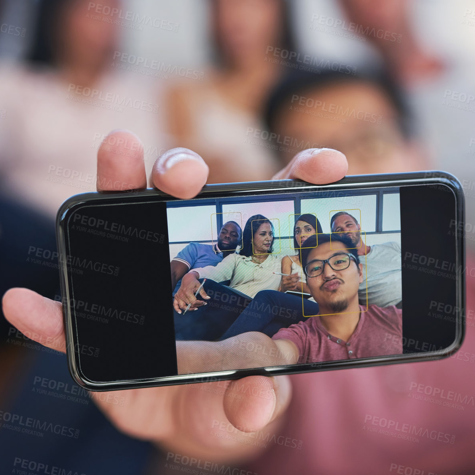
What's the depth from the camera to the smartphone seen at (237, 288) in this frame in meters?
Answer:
0.15 meters
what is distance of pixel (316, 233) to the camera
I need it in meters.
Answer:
0.15 meters
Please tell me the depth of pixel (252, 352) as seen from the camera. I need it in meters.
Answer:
0.16 meters
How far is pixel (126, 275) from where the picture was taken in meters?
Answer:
0.15 meters
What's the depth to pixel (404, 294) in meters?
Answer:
0.16 meters
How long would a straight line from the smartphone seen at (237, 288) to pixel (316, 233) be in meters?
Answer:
0.03 meters
